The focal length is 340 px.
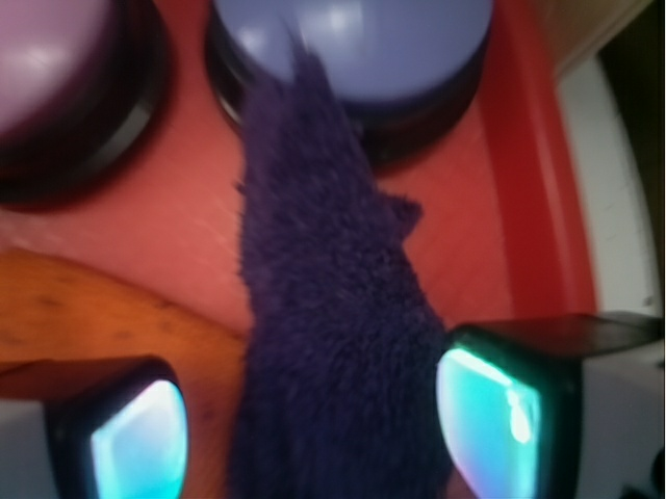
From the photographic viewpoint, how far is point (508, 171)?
0.104 m

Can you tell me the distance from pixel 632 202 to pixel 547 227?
0.181ft

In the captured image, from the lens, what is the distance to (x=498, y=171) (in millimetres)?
106

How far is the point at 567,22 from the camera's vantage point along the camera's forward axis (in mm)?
87

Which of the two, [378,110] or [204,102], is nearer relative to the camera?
[378,110]

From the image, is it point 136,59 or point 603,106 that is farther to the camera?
point 603,106

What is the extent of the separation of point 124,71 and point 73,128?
2.0cm

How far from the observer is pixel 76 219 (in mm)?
100

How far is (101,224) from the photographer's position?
10.0 cm

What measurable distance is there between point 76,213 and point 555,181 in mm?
140

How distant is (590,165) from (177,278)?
0.474 ft

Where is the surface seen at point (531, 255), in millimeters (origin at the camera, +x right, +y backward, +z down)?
(64, -99, 0)

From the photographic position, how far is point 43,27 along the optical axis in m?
0.070

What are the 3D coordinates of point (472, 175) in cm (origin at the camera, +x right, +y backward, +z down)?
(5.0, -10.9, -2.6)

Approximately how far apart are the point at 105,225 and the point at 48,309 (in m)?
0.028

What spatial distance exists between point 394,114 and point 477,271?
0.056 m

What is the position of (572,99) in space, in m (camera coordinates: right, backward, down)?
(0.094, -0.117, -0.057)

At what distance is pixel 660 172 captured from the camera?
113mm

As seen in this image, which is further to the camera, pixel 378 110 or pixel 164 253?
pixel 164 253

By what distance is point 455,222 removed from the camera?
107mm

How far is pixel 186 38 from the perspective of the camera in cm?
10.8
